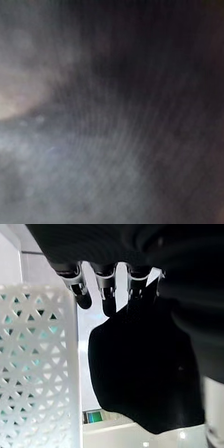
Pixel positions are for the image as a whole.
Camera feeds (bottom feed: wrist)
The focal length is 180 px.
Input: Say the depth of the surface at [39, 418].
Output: About 180 mm
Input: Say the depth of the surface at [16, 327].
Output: About 148 mm
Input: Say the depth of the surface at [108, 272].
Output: About 131 mm
